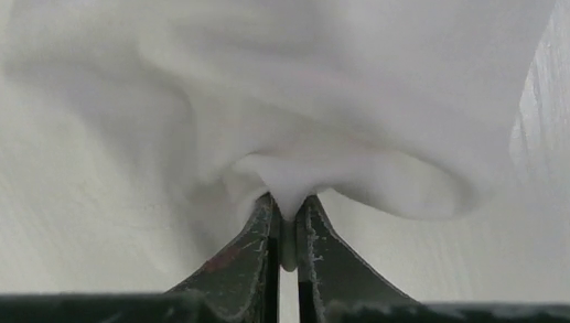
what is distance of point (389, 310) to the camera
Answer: 1.4 inches
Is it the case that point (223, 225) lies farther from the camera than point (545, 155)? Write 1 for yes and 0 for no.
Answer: 1
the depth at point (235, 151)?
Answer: 6.3 inches
